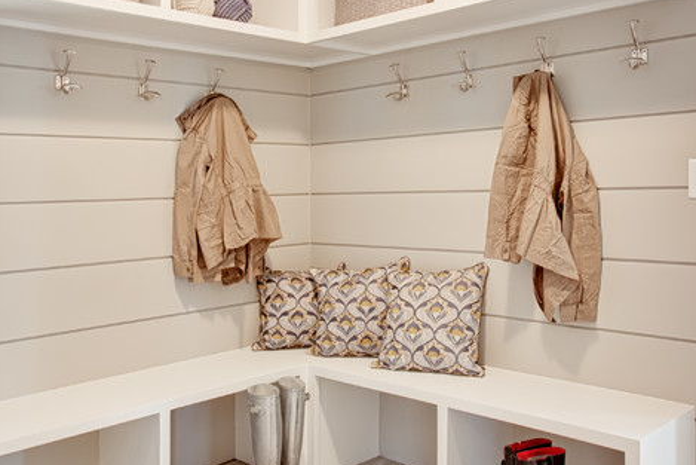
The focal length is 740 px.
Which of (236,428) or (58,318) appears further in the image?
(236,428)

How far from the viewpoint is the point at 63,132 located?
2.49 meters

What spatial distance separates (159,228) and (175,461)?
887mm

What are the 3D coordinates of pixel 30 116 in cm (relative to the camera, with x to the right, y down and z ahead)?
(-104, -38, 241)

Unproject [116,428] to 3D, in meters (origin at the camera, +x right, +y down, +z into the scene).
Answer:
(-0.77, 0.65, 2.56)

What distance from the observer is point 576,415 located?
2146 mm

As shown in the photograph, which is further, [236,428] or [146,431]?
[236,428]

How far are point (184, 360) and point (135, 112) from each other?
3.10ft

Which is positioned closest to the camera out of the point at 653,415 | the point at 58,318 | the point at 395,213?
the point at 653,415

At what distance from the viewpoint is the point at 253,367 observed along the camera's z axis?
2.72m

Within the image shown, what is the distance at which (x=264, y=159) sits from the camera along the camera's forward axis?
3.13 metres

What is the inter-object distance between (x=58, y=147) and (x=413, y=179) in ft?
4.30

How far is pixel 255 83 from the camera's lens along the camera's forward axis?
3063mm

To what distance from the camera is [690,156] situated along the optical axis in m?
2.14

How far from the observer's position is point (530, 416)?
7.12ft

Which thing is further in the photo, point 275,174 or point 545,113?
point 275,174

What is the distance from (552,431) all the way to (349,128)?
1532 millimetres

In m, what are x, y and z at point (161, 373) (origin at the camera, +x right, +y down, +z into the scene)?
(-0.66, 0.49, 2.68)

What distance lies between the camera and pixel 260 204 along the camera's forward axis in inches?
112

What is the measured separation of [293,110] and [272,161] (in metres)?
0.25

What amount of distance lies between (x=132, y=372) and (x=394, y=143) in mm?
1307

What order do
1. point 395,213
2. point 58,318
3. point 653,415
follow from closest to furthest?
point 653,415 → point 58,318 → point 395,213

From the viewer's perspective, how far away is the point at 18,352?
2.42 metres
